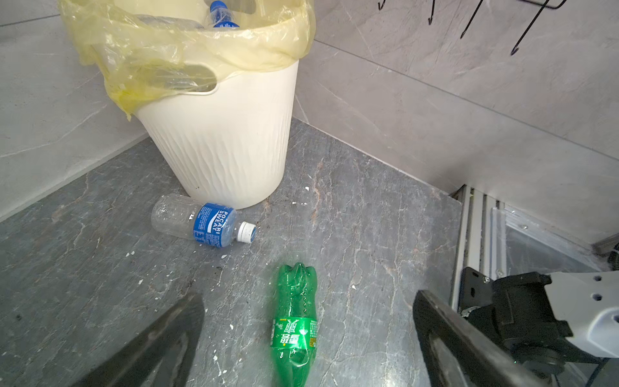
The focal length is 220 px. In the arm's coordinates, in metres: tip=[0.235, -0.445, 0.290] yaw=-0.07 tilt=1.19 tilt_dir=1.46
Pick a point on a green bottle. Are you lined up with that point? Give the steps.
Green bottle: pixel (294, 334)
Going straight down, the gripper lands at: (290, 359)
Gap right in the image ≈ 0.003 m
Gap up in the image ≈ 0.022 m
Image right, in the arm's axes = (cos(yaw), sin(yaw)) = (cos(-0.07), sin(-0.07)) = (0.998, -0.070)
Image up, in the arm's axes = (-sin(yaw), cos(yaw)) = (0.070, 0.998)
Move = gap right * image right + gap up * image up = 0.003 * (0.998, -0.070) + 0.022 * (0.070, 0.998) = (0.005, 0.022) m
New position = tip + move = (0.235, -0.445) + (0.005, 0.022) = (0.240, -0.423) m
Length of the move = sqrt(0.005^2 + 0.022^2) = 0.023 m
Lined up (within 0.02 m)? 0.023 >= 0.02, so no
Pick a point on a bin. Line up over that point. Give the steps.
Bin: pixel (228, 141)
Going straight down, the gripper lands at: (290, 359)
Gap right in the image ≈ -0.097 m
Gap up in the image ≈ 0.207 m
Image right, in the arm's axes = (cos(yaw), sin(yaw)) = (cos(-0.07), sin(-0.07)) = (0.998, -0.070)
Image up, in the arm's axes = (-sin(yaw), cos(yaw)) = (0.070, 0.998)
Move = gap right * image right + gap up * image up = -0.097 * (0.998, -0.070) + 0.207 * (0.070, 0.998) = (-0.082, 0.213) m
New position = tip + move = (0.235, -0.445) + (-0.082, 0.213) = (0.153, -0.232) m
Length of the move = sqrt((-0.082)^2 + 0.213^2) = 0.228 m
Lined up before the move (within 0.02 m)? 0.228 >= 0.02, so no
